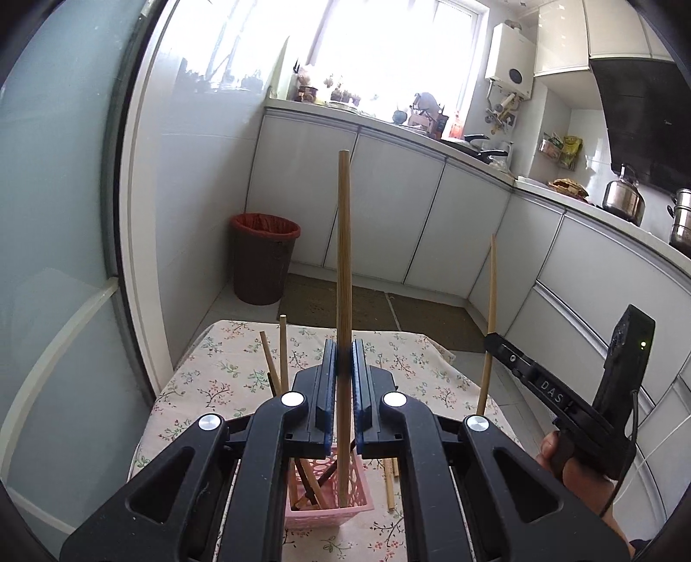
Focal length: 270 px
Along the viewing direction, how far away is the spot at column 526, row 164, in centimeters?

Somewhere near 127.3 cm.

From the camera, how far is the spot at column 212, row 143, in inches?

Its depth is about 22.5 in.

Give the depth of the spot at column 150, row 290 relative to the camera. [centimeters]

The camera is 28.3 cm from the spot at column 150, row 290.

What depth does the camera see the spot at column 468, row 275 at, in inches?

51.1 in or so.

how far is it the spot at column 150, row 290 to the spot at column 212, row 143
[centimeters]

The distance is about 48.5 cm.

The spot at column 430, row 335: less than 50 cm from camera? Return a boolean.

false

